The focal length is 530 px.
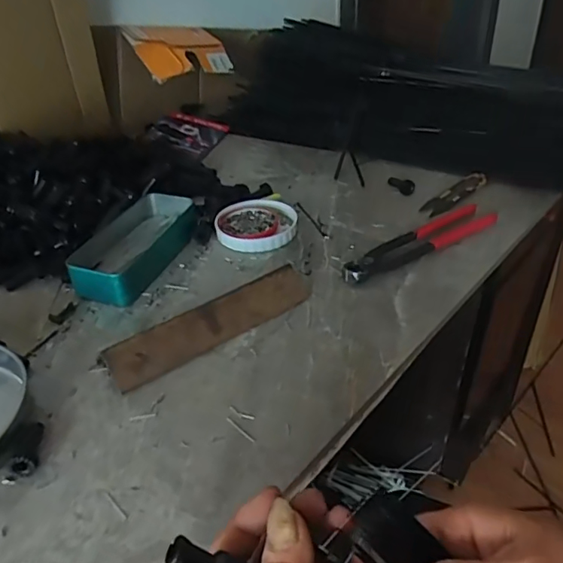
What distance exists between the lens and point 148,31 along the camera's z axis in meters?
0.83

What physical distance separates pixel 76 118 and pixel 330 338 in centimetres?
62.9

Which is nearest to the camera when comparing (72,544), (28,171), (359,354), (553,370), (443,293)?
(72,544)

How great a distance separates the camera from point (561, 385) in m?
1.54

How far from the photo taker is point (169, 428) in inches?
14.77

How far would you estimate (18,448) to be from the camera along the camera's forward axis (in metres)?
0.36

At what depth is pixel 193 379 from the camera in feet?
1.35

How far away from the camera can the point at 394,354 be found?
424 millimetres

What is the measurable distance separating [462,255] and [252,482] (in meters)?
0.33

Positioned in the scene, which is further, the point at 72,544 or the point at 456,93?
the point at 456,93

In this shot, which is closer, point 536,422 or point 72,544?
point 72,544

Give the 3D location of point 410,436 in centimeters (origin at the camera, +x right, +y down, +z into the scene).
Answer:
(25.9, 31.2, 105.9)

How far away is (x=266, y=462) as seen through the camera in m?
0.35

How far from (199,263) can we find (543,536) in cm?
39.2

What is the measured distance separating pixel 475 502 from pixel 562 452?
0.30 m

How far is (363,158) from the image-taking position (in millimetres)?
741

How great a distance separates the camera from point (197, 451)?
0.36 m

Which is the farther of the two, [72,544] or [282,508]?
[72,544]

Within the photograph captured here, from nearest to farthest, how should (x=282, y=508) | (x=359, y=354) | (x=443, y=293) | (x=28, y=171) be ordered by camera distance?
1. (x=282, y=508)
2. (x=359, y=354)
3. (x=443, y=293)
4. (x=28, y=171)

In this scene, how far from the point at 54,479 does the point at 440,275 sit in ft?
1.22

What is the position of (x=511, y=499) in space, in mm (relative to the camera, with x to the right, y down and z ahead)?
(516, 489, 1186)

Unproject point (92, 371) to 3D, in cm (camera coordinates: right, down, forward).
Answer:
(-15.4, 7.3, 42.9)

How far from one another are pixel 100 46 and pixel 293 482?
71.2 centimetres
